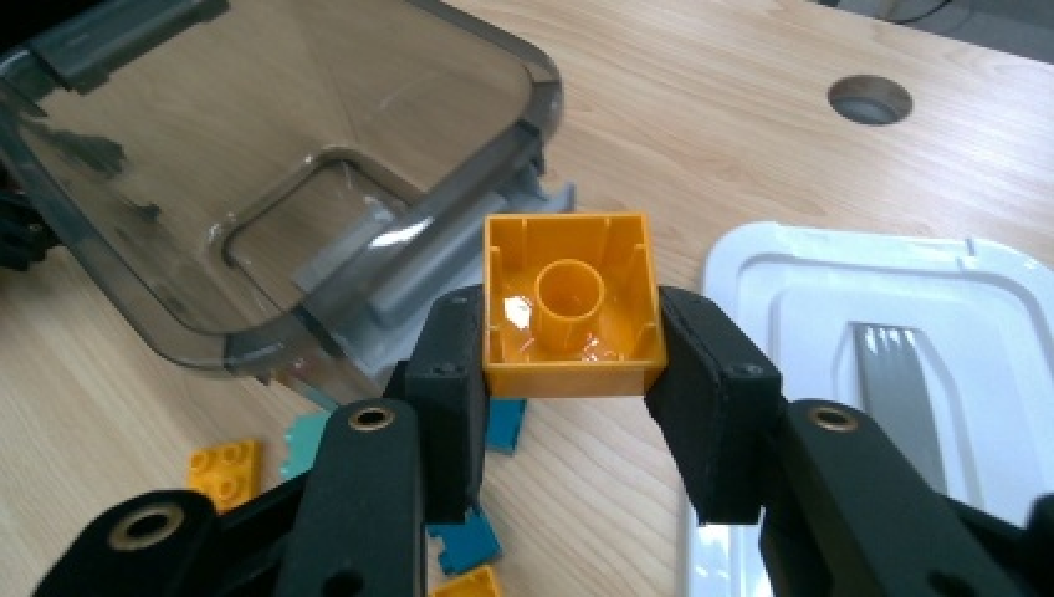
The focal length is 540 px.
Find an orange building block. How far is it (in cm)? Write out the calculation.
Pixel: (224, 466)
Endpoints: (187, 476), (259, 476)
Apparent size = 259 - 187 = 72 px
Physical size ≈ 3.4 cm
Distance = focal length × physical size / apparent size = 540 × 3.4 / 72 = 25.5 cm
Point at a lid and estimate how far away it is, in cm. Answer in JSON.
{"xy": [254, 143], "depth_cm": 34.9}
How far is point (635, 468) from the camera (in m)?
0.24
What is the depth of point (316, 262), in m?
0.32
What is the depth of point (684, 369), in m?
0.08
